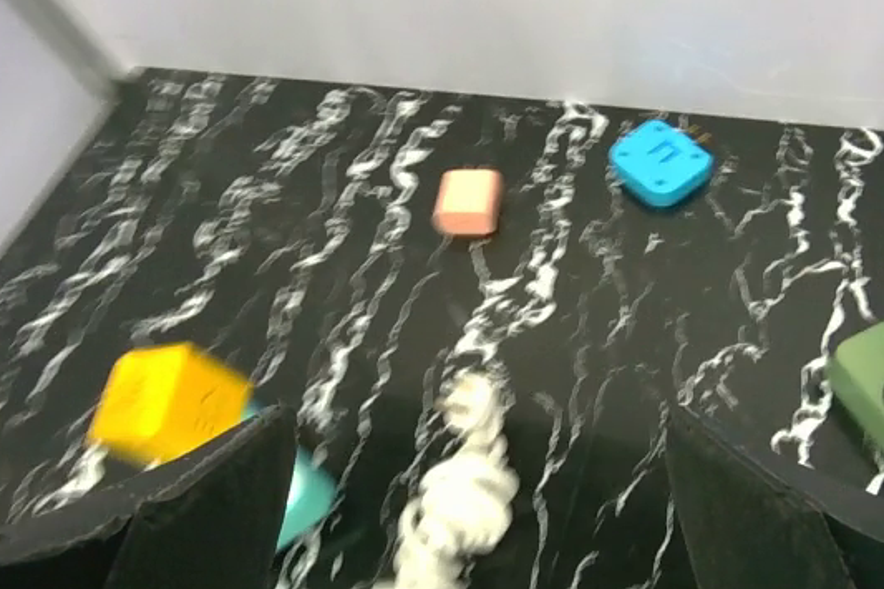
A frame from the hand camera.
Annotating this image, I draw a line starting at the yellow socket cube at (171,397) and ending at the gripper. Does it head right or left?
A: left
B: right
B: right

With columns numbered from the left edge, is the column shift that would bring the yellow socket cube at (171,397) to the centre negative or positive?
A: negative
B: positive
B: positive

